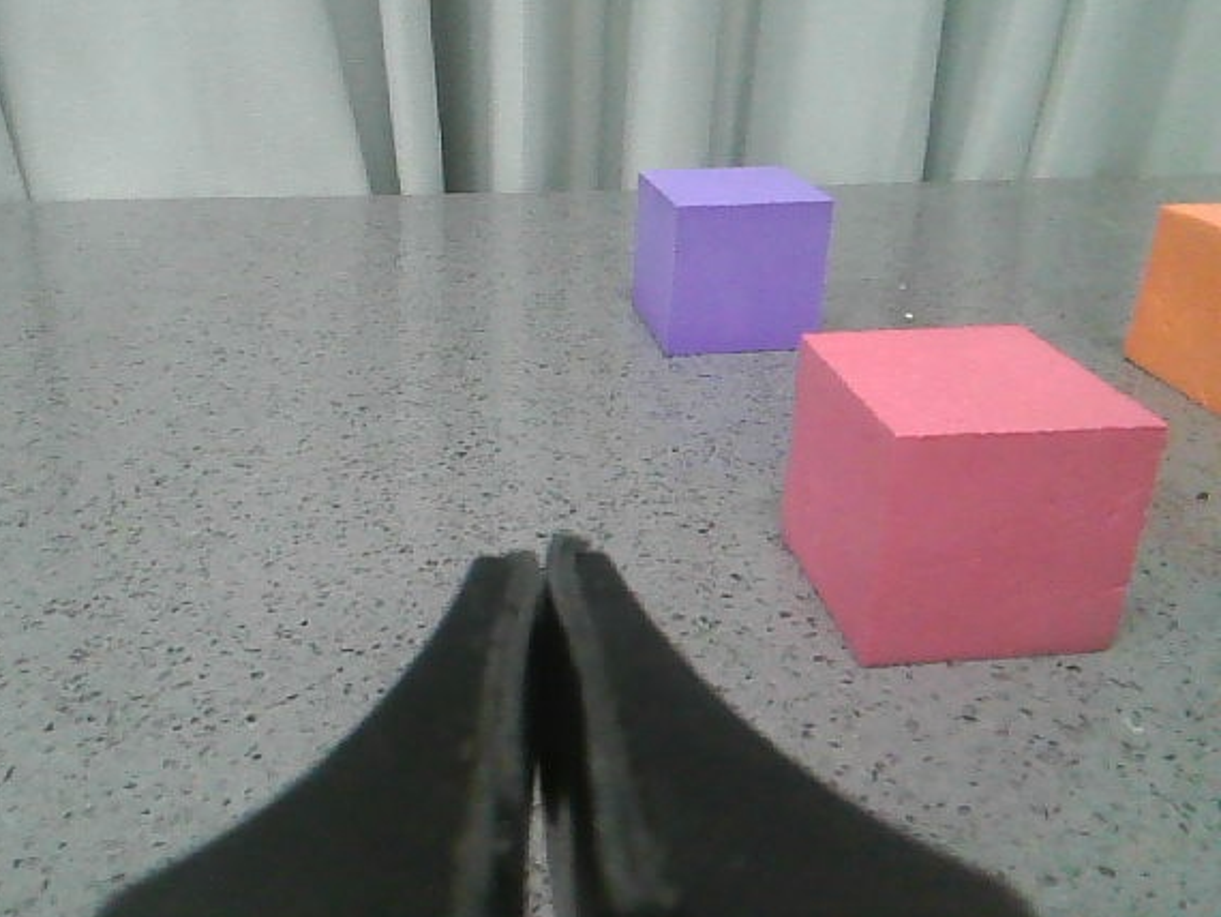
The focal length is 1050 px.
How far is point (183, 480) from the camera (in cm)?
31.7
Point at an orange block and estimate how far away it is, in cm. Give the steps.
Location: (1174, 328)
Edges: (1172, 206), (1172, 384)
Size in the image = 384 - 206 = 178 px
Physical size: about 6.3 cm
Distance = focal length * physical size / size in the image = 1050 * 6.3 / 178 = 37.2 cm
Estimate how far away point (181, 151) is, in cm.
62.1
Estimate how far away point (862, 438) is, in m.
0.23
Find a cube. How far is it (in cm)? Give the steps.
Location: (971, 480)
Edges: (785, 501), (1151, 486)
Size in the image = sqrt((1151 - 785)^2 + (501 - 486)^2) = 366 px
Physical size: about 8.5 cm
Distance = focal length * physical size / size in the image = 1050 * 8.5 / 366 = 24.4 cm
